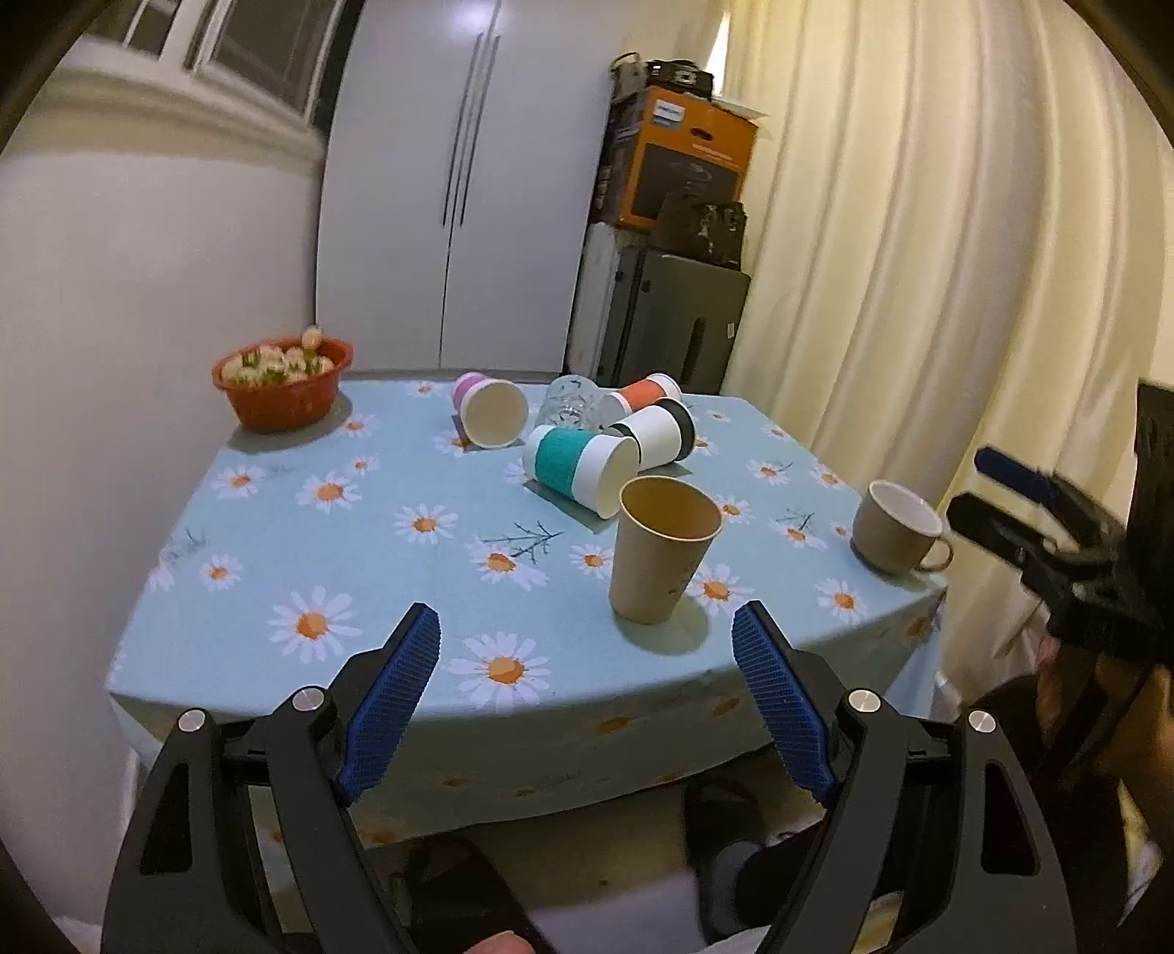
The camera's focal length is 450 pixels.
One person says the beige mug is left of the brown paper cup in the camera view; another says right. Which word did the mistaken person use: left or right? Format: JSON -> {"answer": "left"}
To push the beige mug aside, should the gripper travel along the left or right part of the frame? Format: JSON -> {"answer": "right"}
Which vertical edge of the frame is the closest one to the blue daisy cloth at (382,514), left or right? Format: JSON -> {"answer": "left"}
